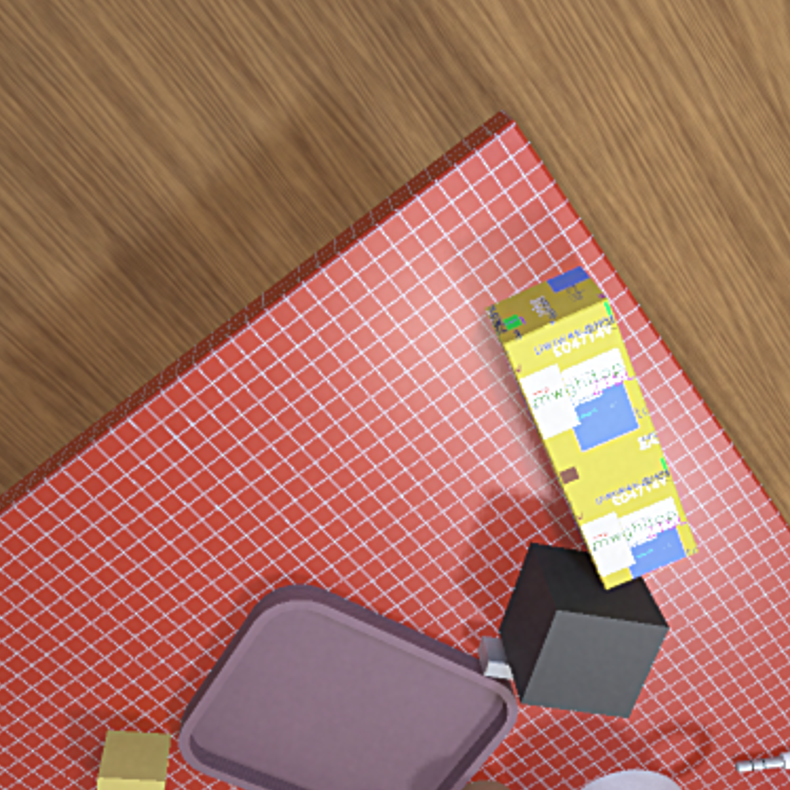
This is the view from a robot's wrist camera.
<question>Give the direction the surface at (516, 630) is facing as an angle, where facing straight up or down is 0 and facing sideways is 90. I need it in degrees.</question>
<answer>approx. 90°</answer>
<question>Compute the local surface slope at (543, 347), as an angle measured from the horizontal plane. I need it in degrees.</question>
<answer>approx. 0°</answer>
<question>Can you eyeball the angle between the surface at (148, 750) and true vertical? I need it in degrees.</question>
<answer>approx. 0°</answer>
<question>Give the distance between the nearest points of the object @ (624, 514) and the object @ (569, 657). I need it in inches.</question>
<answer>approx. 0.3 inches</answer>
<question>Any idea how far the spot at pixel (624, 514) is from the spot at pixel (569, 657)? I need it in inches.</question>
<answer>approx. 3.2 inches</answer>
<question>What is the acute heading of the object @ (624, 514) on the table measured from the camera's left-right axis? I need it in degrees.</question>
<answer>approx. 67°</answer>
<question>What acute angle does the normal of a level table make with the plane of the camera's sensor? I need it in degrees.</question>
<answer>approx. 64°</answer>
